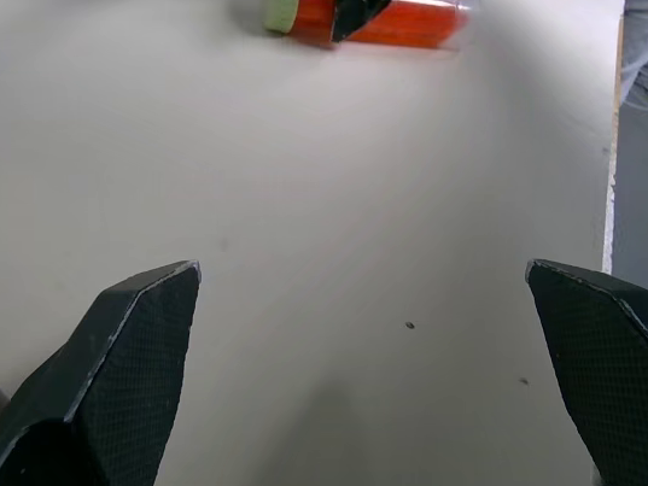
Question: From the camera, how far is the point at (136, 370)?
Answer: Close to 6.9 cm.

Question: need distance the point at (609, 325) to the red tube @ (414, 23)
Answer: Approximately 21.1 cm.

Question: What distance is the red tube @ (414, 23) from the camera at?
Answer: The red tube @ (414, 23) sits about 24.4 cm away.

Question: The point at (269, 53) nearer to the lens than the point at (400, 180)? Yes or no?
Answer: No

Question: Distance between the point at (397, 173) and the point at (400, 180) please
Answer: They're about 0.4 cm apart.

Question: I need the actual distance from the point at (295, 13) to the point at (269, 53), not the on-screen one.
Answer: That's roughly 2.5 cm.

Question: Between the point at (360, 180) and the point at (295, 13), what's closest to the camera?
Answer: That would be the point at (360, 180).

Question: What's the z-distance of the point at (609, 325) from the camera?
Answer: It's about 7.4 cm away.

